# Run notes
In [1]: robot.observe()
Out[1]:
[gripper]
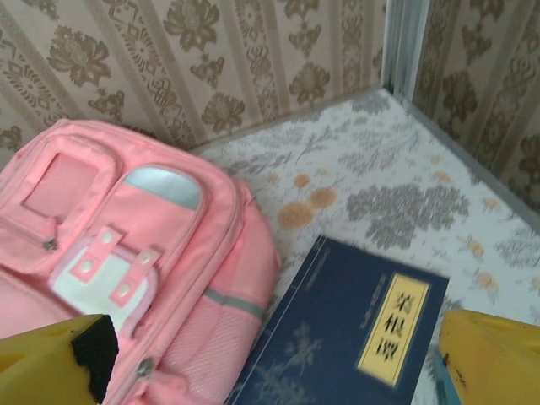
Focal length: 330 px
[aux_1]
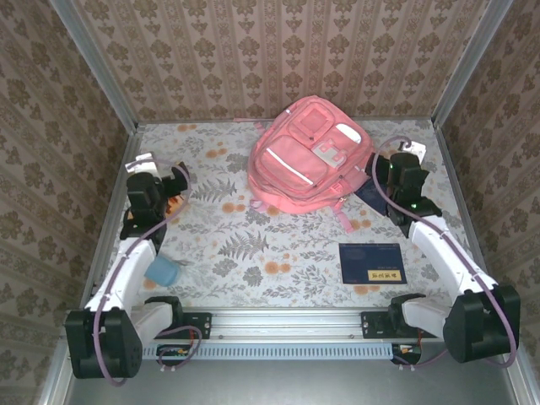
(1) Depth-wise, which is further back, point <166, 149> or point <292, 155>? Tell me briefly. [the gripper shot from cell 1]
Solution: Point <292, 155> is further.
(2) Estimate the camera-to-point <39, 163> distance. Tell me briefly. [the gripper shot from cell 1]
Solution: Its depth is about 39.1 cm.
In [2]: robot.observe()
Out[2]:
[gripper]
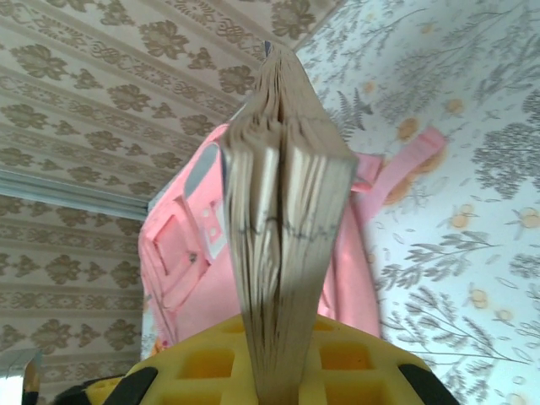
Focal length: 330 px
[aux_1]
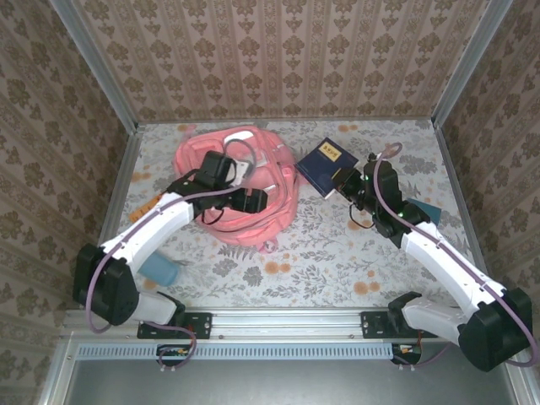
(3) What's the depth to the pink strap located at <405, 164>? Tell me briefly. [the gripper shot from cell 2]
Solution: 31.8 cm, roughly.
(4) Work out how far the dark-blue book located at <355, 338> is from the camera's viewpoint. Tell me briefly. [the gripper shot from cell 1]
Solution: Around 28.1 cm.
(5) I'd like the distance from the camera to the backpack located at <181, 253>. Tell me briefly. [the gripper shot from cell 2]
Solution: Approximately 49.8 cm.
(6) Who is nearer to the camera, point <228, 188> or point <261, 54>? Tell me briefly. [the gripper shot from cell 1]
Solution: Point <228, 188> is closer.
